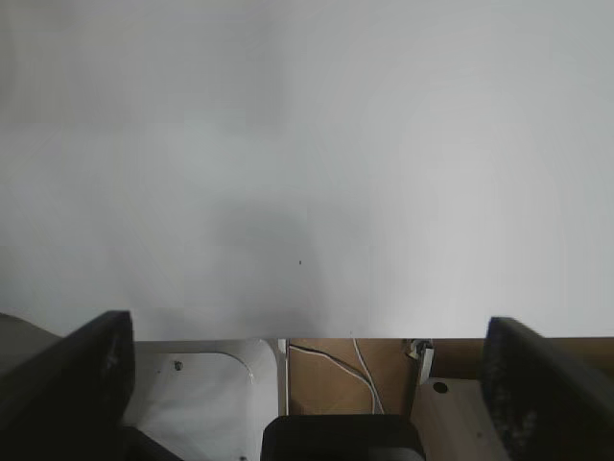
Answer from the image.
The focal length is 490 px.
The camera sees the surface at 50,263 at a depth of 285 mm.
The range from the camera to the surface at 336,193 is 276 mm.
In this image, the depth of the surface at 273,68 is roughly 254 mm.
